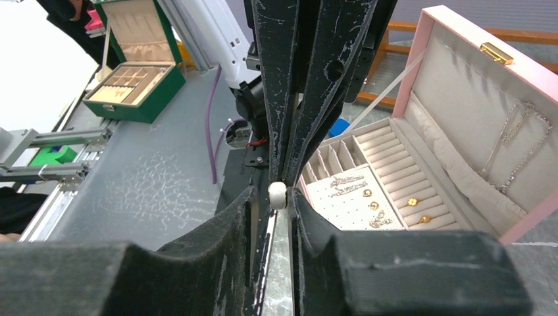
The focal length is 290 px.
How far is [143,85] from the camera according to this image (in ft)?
2.489

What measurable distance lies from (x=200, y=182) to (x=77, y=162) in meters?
0.381

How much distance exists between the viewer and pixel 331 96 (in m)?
0.135

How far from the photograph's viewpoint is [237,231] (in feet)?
0.311

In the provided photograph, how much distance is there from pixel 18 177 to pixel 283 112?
93.6 centimetres

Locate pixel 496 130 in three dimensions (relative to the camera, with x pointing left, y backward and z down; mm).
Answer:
(-219, -291, -28)

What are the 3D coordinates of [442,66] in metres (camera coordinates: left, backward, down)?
(-0.193, -0.346, -0.111)

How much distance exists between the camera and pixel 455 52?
1.046ft

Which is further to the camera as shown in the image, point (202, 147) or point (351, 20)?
point (202, 147)

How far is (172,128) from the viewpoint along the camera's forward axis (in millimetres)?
715

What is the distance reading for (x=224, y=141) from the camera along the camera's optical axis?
636 mm

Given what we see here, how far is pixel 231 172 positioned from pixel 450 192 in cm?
38.0

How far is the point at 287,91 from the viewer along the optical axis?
0.135 meters

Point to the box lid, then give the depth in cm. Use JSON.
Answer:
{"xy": [501, 106], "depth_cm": 27.9}

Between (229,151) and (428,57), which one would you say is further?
(229,151)

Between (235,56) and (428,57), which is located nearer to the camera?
(428,57)

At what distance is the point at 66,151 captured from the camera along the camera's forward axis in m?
0.777

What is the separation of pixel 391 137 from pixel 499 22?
277 mm
